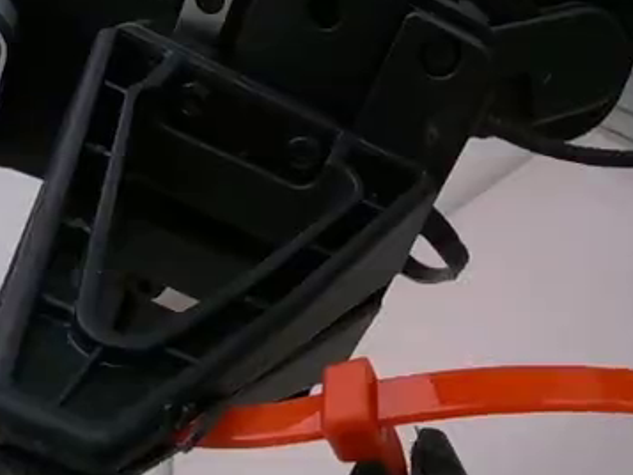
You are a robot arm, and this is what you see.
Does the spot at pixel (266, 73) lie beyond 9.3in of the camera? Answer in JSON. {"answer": false}
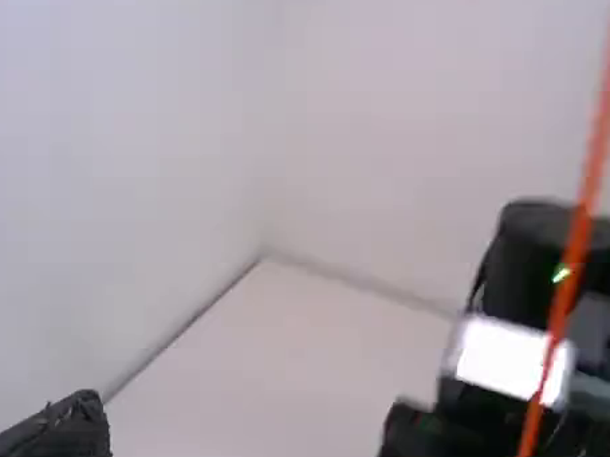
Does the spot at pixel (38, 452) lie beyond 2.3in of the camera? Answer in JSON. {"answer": true}
